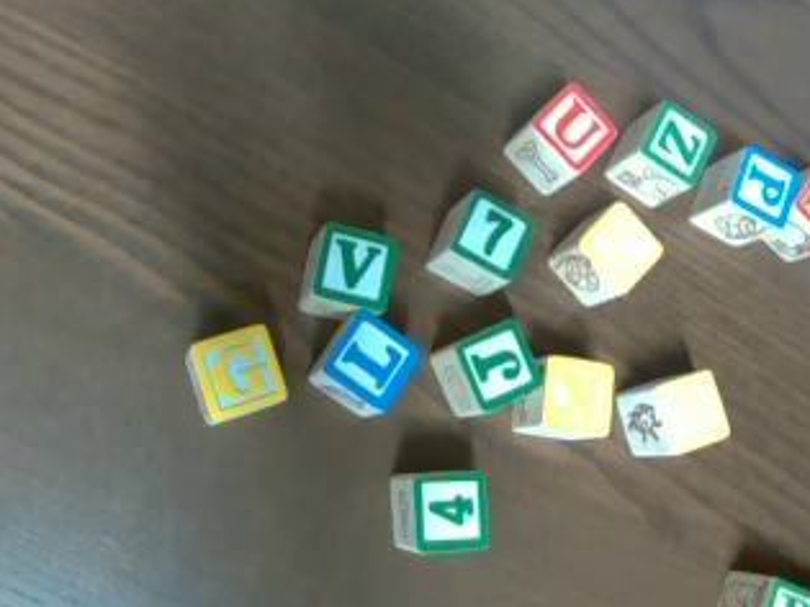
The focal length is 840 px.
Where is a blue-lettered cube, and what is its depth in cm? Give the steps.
Location: (363, 371)
Opposite edges: (342, 402), (392, 327)
Size in pixels = √((392 − 342)² + (402 − 327)²) = 90 px
Physical size ≈ 3.5 cm
Distance from the camera = focal length × physical size / size in pixels = 840 × 3.5 / 90 = 32.7 cm
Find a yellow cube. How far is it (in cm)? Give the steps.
Location: (564, 410)
Opposite edges: (525, 398), (610, 398)
Size in pixels = 610 − 525 = 85 px
Physical size ≈ 3.5 cm
Distance from the camera = focal length × physical size / size in pixels = 840 × 3.5 / 85 = 34.6 cm
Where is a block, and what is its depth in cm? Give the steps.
Location: (610, 253)
Opposite edges: (571, 291), (640, 222)
Size in pixels = √((640 − 571)² + (291 − 222)²) = 98 px
Physical size ≈ 4.0 cm
Distance from the camera = focal length × physical size / size in pixels = 840 × 4.0 / 98 = 34.3 cm
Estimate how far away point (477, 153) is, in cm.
37.5
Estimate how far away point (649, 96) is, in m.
0.398
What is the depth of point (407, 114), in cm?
36.9
